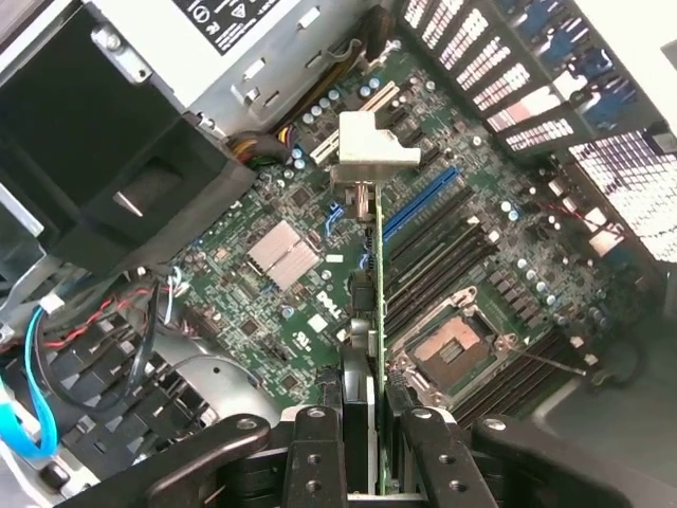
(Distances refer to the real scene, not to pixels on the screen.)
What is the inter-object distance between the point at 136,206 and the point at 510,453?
7.88 inches

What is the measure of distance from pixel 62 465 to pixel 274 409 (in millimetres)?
159

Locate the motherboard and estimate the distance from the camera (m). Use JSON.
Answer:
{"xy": [243, 319], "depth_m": 0.352}

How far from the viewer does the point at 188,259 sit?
33.5cm

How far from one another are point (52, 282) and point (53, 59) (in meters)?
0.130

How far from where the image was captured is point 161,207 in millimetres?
220

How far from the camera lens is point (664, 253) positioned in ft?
0.990

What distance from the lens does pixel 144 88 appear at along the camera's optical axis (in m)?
0.191

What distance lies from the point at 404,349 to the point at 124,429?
21.8 cm

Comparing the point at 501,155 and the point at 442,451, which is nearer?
the point at 442,451

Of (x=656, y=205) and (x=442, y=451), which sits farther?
(x=656, y=205)

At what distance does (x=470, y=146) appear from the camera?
341 mm

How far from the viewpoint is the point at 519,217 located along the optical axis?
34.7 centimetres

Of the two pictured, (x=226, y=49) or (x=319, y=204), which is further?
(x=319, y=204)

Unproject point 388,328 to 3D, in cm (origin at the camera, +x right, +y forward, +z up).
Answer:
(4.4, 35.3, -5.9)

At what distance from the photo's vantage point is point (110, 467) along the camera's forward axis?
0.279 meters

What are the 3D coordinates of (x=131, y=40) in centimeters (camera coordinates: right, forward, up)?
(-9.4, 18.9, 10.0)

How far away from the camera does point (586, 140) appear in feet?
0.802
